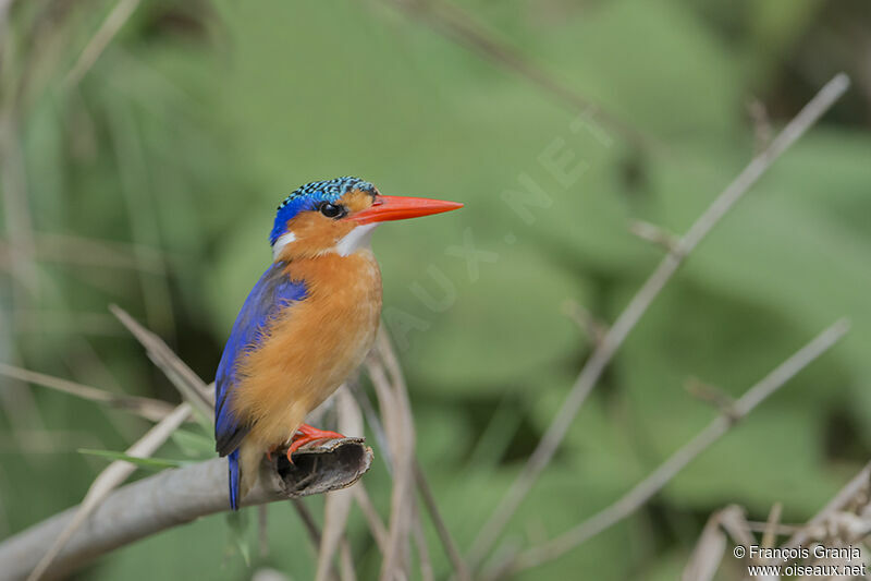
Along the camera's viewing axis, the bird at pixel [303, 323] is 15.9 inches out.
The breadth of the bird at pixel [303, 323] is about 1.5 inches.
